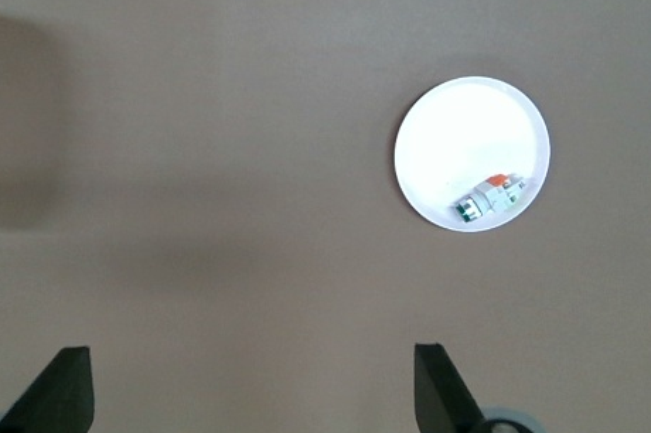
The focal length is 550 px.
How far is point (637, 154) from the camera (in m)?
0.662
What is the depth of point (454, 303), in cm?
68.4
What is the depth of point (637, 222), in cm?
67.2
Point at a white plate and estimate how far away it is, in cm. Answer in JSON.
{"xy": [473, 129], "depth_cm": 65.2}
